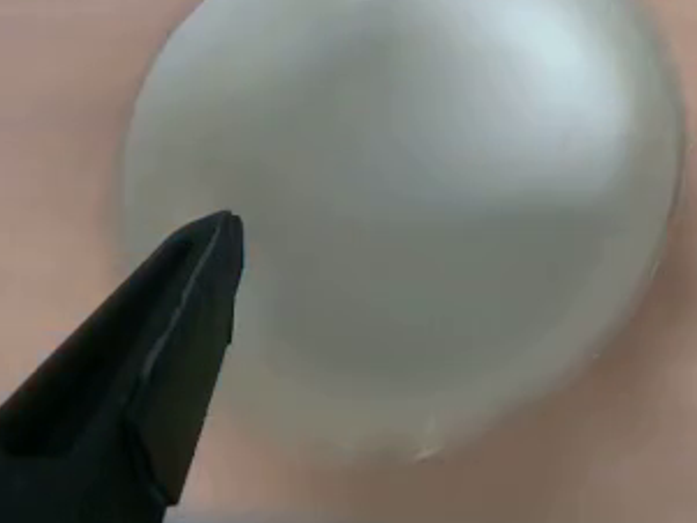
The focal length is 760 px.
1. How far into the scene is the shallow bowl at pixel (401, 172), counting from the camera?
Its depth is about 22.6 cm.
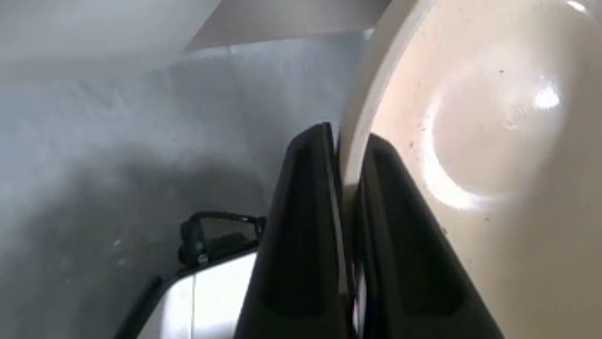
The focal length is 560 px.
2. How far into the scene is the surface at (441, 124), counting from the camera?
Its depth is about 15.5 cm.
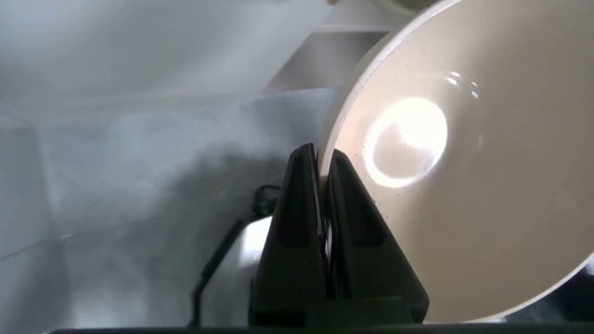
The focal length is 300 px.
3. How far into the scene is the tilted bowl at pixel (464, 186), counting from the camera?
Its depth is about 17.0 cm.
